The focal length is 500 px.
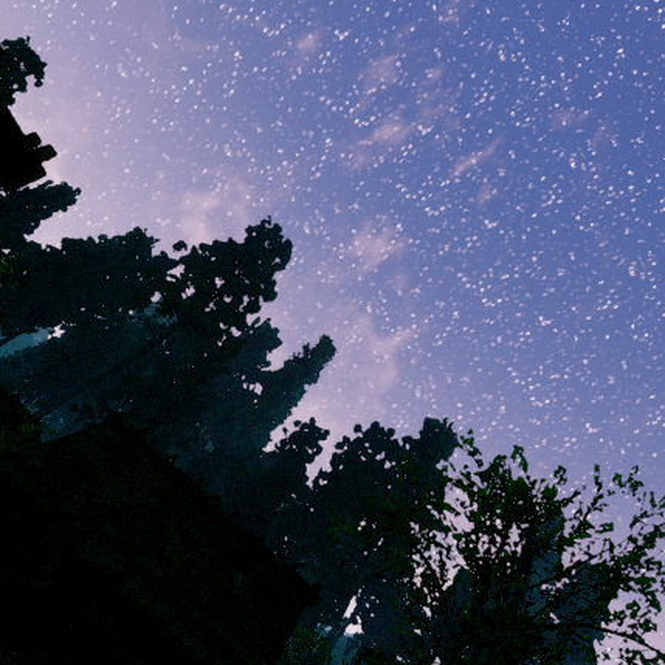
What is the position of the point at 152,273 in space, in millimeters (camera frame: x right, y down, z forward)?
(-26450, -8643, 76116)

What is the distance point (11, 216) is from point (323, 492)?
202 feet

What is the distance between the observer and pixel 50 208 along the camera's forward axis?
79.4 m

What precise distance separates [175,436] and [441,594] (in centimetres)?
6852

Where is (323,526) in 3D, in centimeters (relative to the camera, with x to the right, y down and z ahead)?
(-129, 3054, 7791)

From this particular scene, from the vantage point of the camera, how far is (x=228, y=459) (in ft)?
263

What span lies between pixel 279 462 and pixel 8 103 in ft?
194

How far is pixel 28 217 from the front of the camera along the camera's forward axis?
77798 mm

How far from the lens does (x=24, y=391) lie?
78.9 meters

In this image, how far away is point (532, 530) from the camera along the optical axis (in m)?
18.9

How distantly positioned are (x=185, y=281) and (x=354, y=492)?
42.2 metres

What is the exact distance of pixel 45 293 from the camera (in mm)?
69328

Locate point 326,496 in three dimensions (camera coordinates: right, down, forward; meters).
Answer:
(-0.80, 25.94, 77.99)

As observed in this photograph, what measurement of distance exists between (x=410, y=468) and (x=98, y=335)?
74.5 metres

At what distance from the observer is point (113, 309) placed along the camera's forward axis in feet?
261

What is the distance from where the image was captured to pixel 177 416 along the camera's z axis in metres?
74.2

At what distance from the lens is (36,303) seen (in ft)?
253

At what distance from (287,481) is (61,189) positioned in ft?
186
